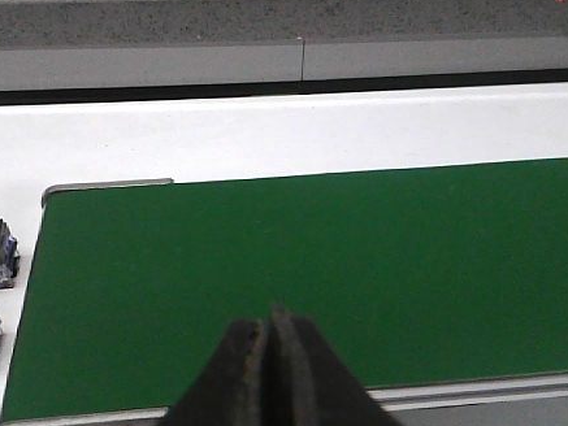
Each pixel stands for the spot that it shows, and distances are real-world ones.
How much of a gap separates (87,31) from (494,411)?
412 mm

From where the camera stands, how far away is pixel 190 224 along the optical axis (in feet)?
1.207

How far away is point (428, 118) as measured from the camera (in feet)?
1.828

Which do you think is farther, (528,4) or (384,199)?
(528,4)

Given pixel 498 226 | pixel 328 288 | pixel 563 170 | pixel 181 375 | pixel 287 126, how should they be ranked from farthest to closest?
pixel 287 126
pixel 563 170
pixel 498 226
pixel 328 288
pixel 181 375

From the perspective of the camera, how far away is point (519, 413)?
12.86 inches

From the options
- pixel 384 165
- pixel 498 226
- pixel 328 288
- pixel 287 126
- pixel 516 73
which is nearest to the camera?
pixel 328 288

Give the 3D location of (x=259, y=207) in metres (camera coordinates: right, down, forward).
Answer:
(-0.015, -0.003, 0.378)

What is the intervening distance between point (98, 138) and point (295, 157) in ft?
0.546

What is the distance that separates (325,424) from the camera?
7.9cm

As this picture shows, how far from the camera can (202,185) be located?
1.280 feet

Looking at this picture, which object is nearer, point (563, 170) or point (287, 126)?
point (563, 170)

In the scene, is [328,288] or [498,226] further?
[498,226]

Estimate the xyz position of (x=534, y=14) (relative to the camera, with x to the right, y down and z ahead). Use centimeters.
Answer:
(21.0, -16.6, 54.5)

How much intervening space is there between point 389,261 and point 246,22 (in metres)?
0.269

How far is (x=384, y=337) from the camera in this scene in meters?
0.316

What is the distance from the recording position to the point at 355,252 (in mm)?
355

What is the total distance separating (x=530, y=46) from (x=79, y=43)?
390mm

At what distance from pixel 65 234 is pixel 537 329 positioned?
25.6 centimetres

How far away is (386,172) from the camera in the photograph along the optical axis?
1.320 feet

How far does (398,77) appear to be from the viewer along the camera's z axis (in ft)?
1.927

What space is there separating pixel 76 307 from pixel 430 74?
1.305 ft

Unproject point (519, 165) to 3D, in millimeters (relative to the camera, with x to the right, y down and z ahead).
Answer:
(148, -30, 409)
